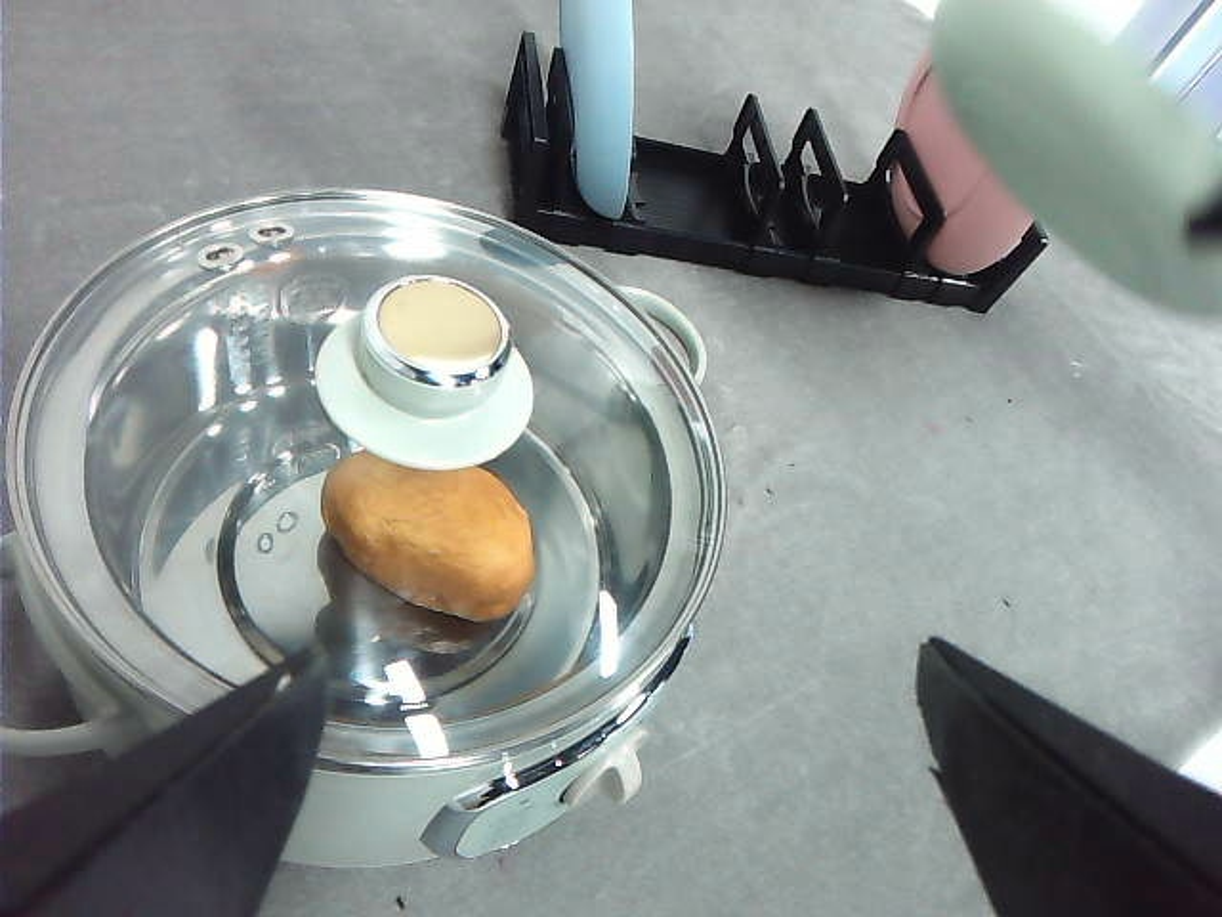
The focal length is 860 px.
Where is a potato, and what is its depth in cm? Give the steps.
Position in the image: (440, 539)
Endpoints: (326, 524), (532, 552)
Size in pixels = √((532 − 326)² + (552 − 524)²) = 208 px
True size ≈ 8.4 cm
Depth = focal length × true size / size in pixels = 860 × 8.4 / 208 = 34.7 cm
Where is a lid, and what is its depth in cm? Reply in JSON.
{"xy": [176, 444], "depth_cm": 35.2}
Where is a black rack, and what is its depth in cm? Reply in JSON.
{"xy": [736, 209], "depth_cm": 68.7}
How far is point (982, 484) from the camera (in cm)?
61.4
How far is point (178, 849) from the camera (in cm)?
8.8
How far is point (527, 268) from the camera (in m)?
0.39
